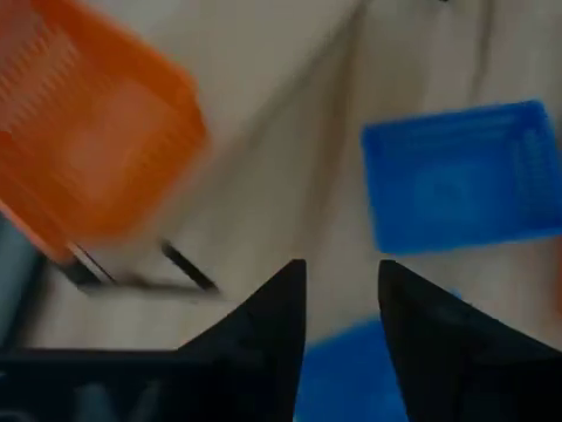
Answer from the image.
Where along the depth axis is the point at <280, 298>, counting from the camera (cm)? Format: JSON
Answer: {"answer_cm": 7.8}
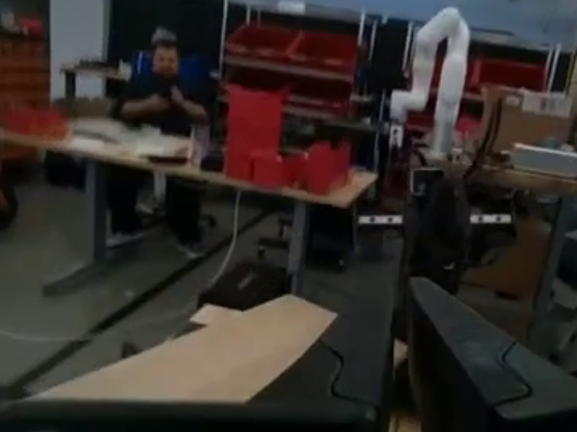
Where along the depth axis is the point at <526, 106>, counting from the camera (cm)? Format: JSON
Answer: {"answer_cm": 238.8}
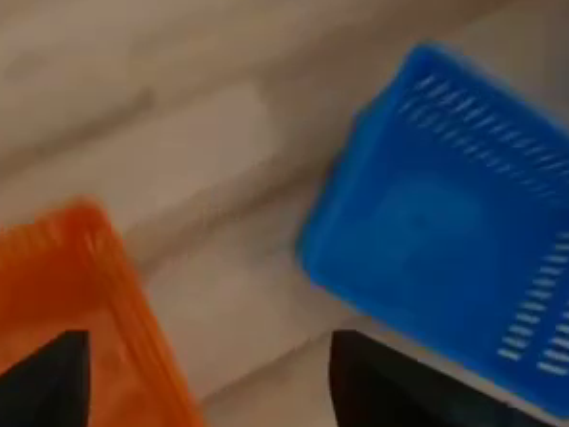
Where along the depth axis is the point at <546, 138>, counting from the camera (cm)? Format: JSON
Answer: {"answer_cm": 30.4}
